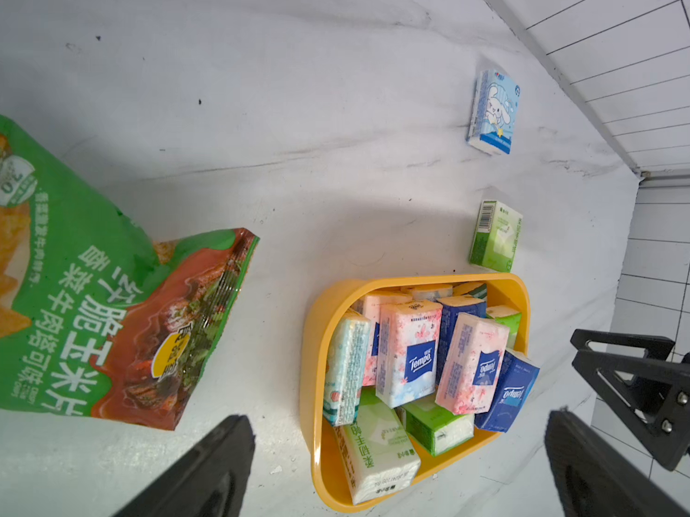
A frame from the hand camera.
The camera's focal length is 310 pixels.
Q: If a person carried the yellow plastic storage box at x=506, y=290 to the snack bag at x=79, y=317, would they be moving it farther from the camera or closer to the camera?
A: Closer.
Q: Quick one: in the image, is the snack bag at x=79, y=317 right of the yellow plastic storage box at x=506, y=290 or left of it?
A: Left.
